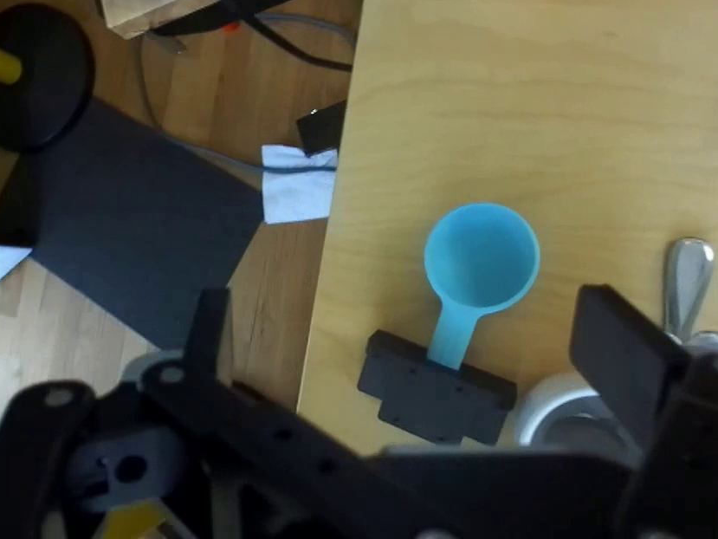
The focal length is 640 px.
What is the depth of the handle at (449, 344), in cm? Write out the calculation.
True span ~ 4.0 cm
Edge pixels: (442, 365), (462, 308)
Span in the image = sqrt((462 - 442)**2 + (365 - 308)**2) = 60 px
Depth = focal length * true span / span in the image = 640 * 4.0 / 60 = 42.7 cm
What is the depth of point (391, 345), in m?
0.43
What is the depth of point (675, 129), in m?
0.41
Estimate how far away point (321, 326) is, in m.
0.47
